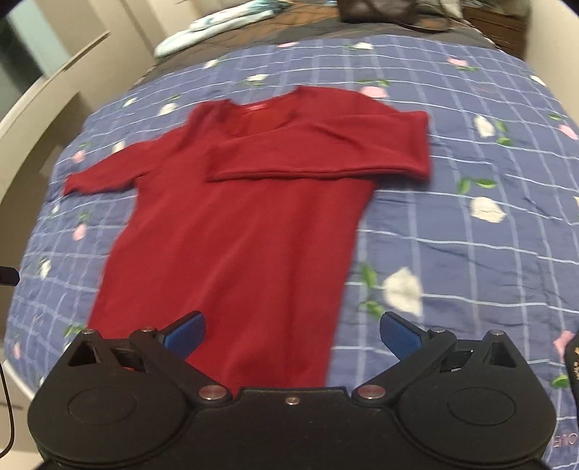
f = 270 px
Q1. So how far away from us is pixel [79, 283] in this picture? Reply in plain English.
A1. Pixel [79, 283] sits about 39.9 cm away.

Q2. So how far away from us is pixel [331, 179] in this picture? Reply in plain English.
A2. Pixel [331, 179] sits about 34.9 cm away.

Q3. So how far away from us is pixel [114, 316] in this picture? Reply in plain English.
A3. Pixel [114, 316] sits about 32.9 cm away.

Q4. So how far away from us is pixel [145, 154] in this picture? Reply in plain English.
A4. Pixel [145, 154] sits about 50.2 cm away.

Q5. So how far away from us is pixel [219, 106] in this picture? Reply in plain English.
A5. Pixel [219, 106] sits about 47.1 cm away.

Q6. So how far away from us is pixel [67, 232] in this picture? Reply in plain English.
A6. Pixel [67, 232] sits about 49.6 cm away.

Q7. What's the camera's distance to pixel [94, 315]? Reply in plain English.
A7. About 34.1 cm from the camera.

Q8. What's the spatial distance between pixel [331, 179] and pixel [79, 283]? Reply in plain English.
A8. Looks like 49.5 cm.

